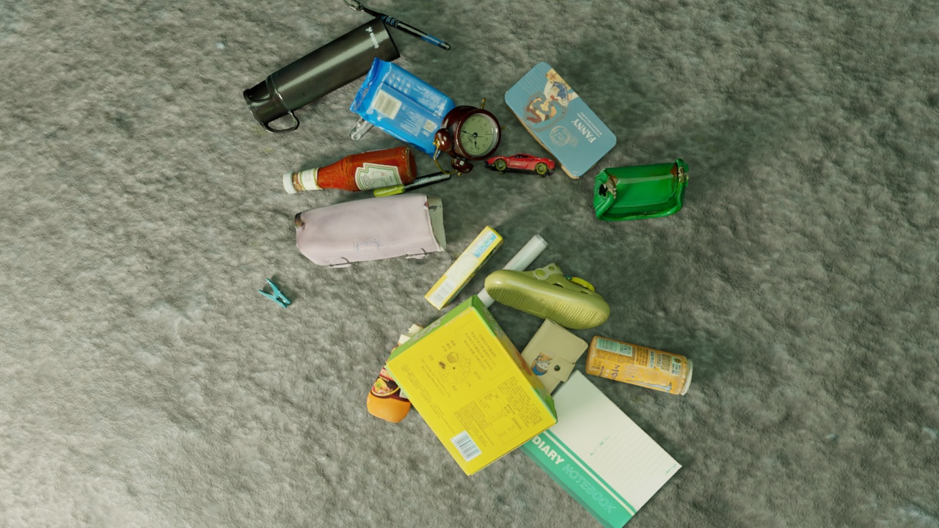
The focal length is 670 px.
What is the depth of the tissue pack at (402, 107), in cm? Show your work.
Edge pixels: (357, 92), (438, 129)
Real size across the line of sight ≈ 13.6 cm
Size in the image = √((438 − 357)² + (129 − 92)²) = 89 px
Distance from the camera = focal length × real size ÷ size in the image = 670 × 13.6 ÷ 89 = 102.4 cm
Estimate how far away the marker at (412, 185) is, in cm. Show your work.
Edge pixels: (373, 195), (451, 174)
Real size across the line of sight ≈ 12.6 cm
Size in the image = √((451 − 373)² + (195 − 174)²) = 81 px
Distance from the camera = focal length × real size ÷ size in the image = 670 × 12.6 ÷ 81 = 104.2 cm
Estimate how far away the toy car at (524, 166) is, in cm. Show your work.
Edge pixels: (485, 161), (555, 166)
Real size across the line of sight ≈ 10.7 cm
Size in the image = √((555 − 485)² + (166 − 161)²) = 70 px
Distance from the camera = focal length × real size ÷ size in the image = 670 × 10.7 ÷ 70 = 102.4 cm
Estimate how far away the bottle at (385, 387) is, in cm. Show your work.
Edge pixels: (412, 324), (397, 422)
Real size across the line of sight ≈ 15.2 cm
Size in the image = √((412 − 397)² + (422 − 324)²) = 99 px
Distance from the camera = focal length × real size ÷ size in the image = 670 × 15.2 ÷ 99 = 102.9 cm
